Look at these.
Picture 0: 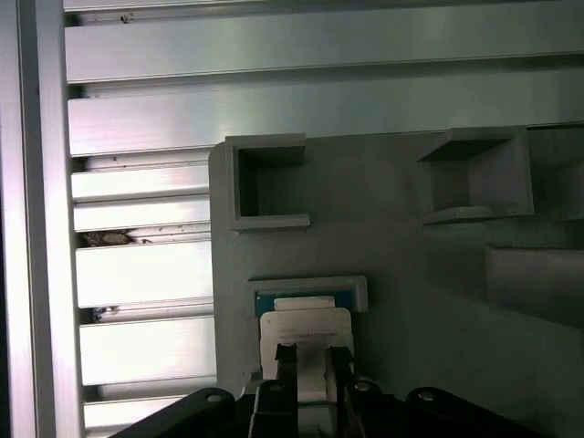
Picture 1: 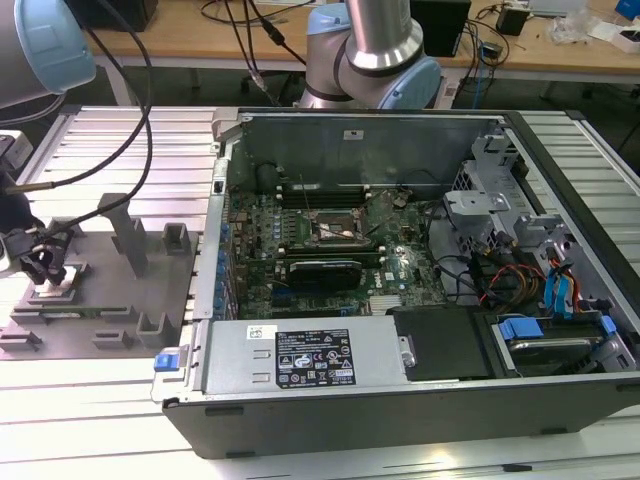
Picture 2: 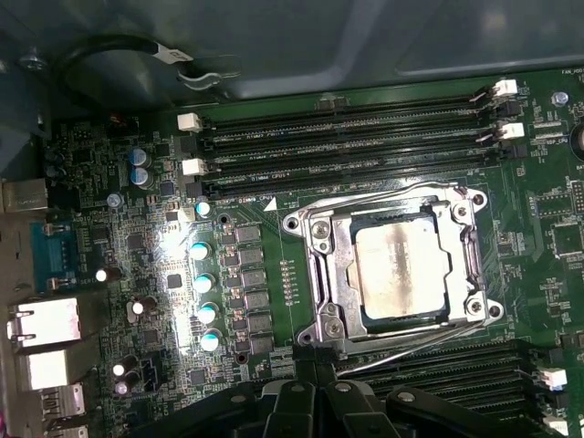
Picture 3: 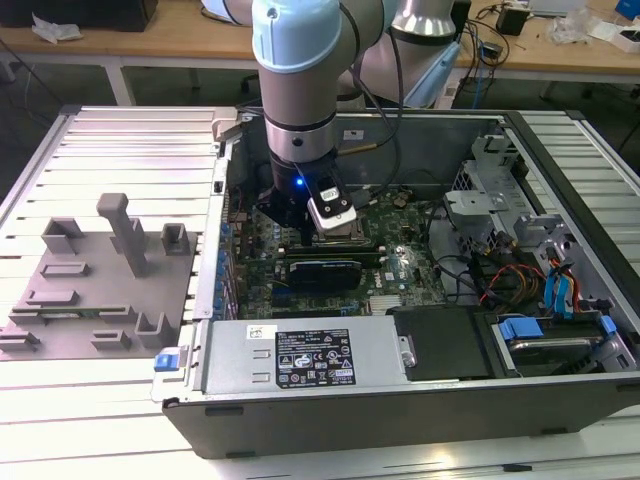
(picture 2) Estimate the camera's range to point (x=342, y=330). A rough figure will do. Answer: 17 centimeters
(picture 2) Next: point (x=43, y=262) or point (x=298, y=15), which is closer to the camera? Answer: point (x=298, y=15)
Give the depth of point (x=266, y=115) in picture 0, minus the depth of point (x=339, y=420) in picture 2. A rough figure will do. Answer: 10 centimeters
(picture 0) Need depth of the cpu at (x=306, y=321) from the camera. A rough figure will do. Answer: 17 centimeters
